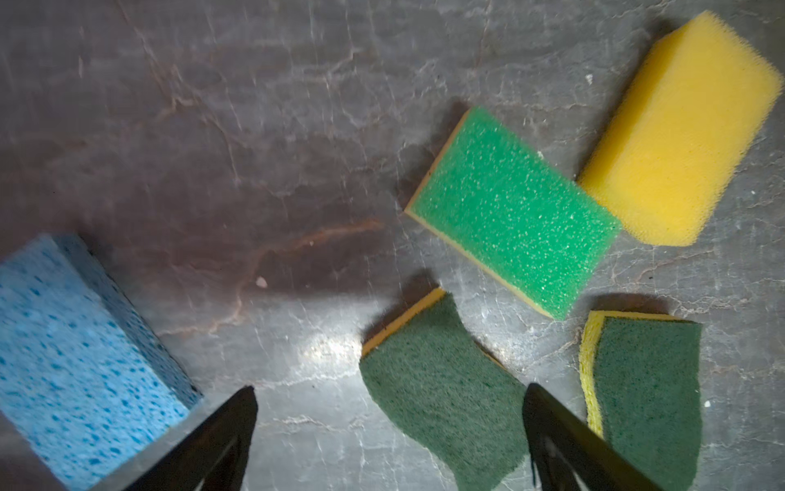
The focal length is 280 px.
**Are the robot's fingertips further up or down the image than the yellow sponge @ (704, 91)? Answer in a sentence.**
In the image, the robot's fingertips appear further down.

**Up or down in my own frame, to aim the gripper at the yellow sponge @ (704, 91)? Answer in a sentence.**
In the end effector's frame, the vertical direction toward the yellow sponge @ (704, 91) is up.

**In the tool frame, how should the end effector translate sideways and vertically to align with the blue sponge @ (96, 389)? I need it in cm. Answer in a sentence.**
The alignment correction needed for the blue sponge @ (96, 389) in the gripper's own frame is 16.2 cm to the left and 4.8 cm down.

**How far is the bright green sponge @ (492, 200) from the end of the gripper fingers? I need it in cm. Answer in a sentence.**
Right now, the bright green sponge @ (492, 200) is 11.3 cm from the gripper tips.

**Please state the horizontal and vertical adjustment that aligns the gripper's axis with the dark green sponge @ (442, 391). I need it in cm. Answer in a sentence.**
In the gripper frame, pointing the fingers straight at the dark green sponge @ (442, 391) calls for a shift of 3.1 cm to the right and 5.6 cm down.

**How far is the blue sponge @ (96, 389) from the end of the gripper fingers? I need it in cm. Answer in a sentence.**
Right now, the blue sponge @ (96, 389) is 17.3 cm from the gripper tips.

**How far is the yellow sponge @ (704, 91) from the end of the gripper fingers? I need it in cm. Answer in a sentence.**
Right now, the yellow sponge @ (704, 91) is 23.5 cm from the gripper tips.

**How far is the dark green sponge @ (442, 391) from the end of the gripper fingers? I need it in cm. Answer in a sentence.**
Right now, the dark green sponge @ (442, 391) is 7.8 cm from the gripper tips.

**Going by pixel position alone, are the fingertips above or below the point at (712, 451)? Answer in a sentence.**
The fingertips appear above the point at (712, 451) in the 2D image.

